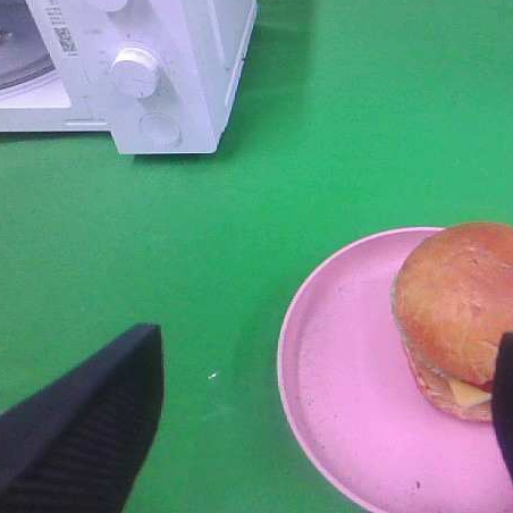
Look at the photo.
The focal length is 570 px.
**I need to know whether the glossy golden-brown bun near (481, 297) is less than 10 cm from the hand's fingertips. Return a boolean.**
false

